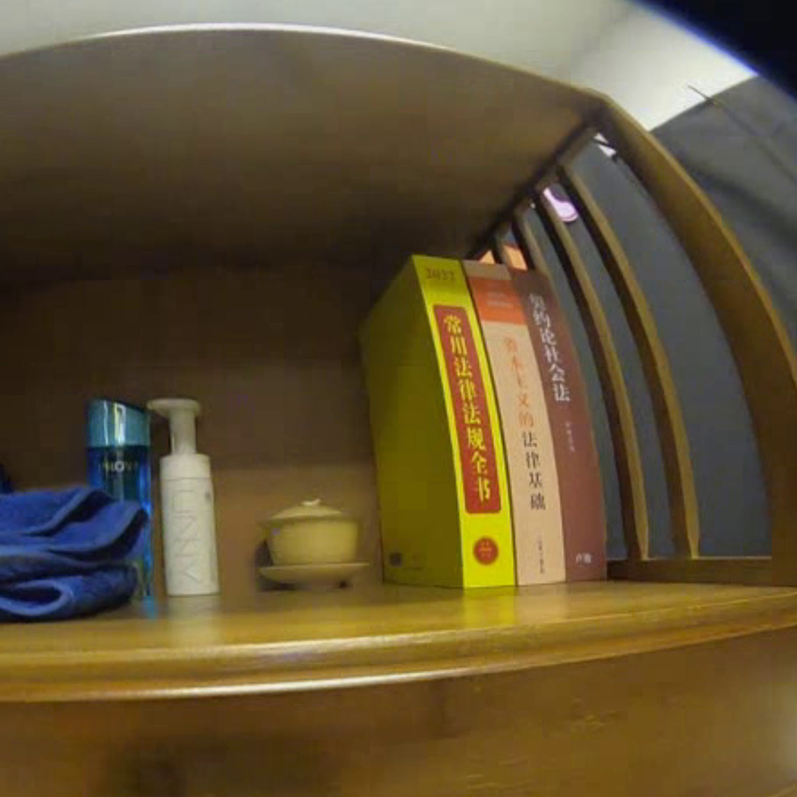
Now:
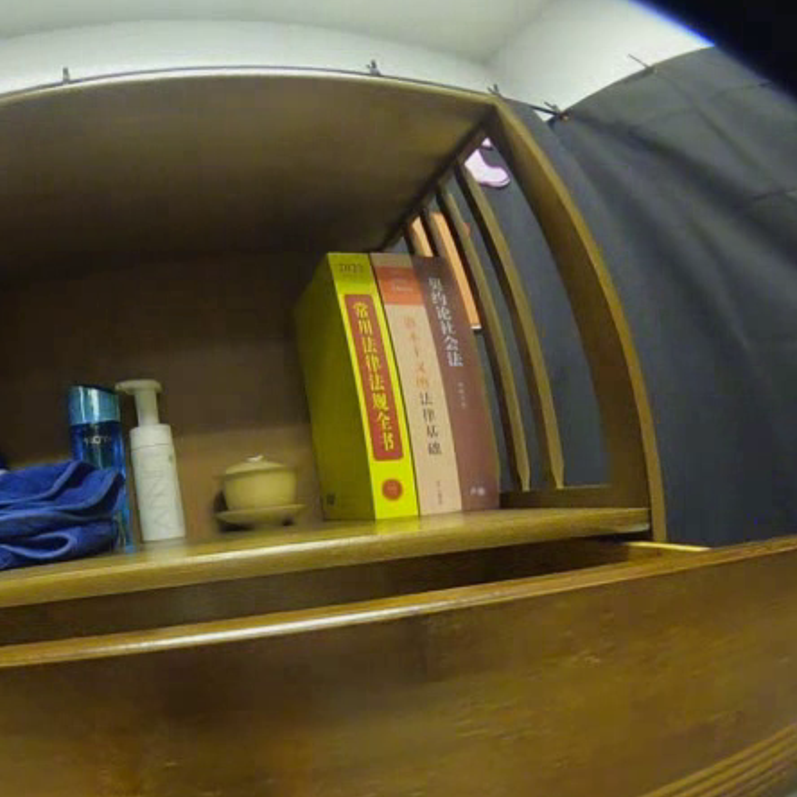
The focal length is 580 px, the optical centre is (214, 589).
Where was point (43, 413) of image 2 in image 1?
[62, 432]
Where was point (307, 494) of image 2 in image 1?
[370, 550]
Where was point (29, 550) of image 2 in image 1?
[9, 601]
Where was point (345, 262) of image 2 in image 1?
[433, 268]
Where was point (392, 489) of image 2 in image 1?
[485, 550]
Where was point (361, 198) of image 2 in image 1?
[445, 202]
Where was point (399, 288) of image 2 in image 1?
[496, 302]
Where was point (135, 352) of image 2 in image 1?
[176, 366]
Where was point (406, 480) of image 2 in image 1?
[503, 539]
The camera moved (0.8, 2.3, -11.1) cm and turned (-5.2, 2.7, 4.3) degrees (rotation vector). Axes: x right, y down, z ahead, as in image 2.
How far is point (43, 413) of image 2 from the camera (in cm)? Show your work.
Same point in image 1: (62, 432)
Lens distortion: too large to triangulate
Estimated depth ≈ 61.3 cm
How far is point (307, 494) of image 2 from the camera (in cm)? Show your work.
Same point in image 1: (370, 550)
Lens distortion: too large to triangulate
Estimated depth ≈ 62.7 cm
